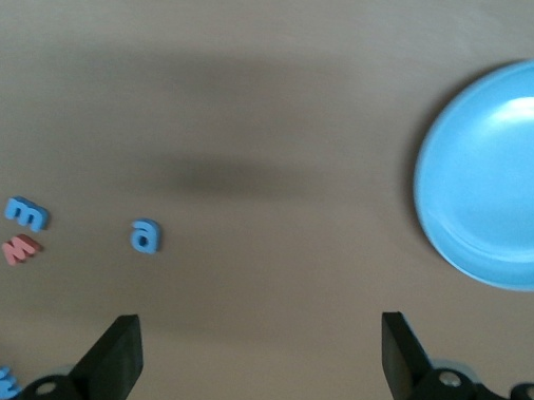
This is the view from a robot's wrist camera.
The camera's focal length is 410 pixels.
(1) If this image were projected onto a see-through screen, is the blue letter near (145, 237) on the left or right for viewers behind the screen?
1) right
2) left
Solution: 1)
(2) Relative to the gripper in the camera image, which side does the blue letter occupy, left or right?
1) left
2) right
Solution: 1)
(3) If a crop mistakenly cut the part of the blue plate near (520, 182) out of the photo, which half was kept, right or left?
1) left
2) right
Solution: 1)
